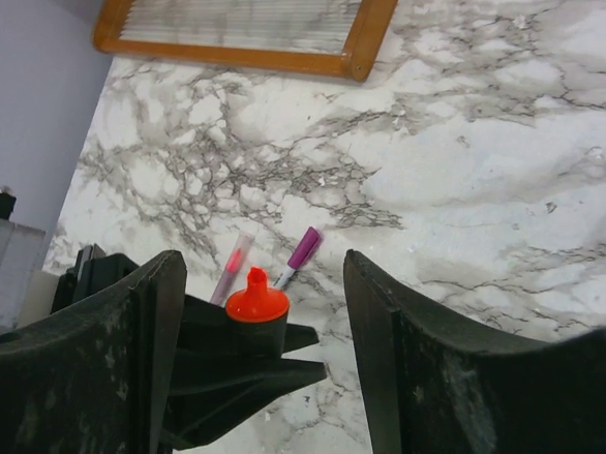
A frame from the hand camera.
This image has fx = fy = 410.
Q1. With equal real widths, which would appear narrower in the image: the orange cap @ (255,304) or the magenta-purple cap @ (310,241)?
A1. the magenta-purple cap

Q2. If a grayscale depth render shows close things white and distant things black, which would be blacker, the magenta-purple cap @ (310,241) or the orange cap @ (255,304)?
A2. the magenta-purple cap

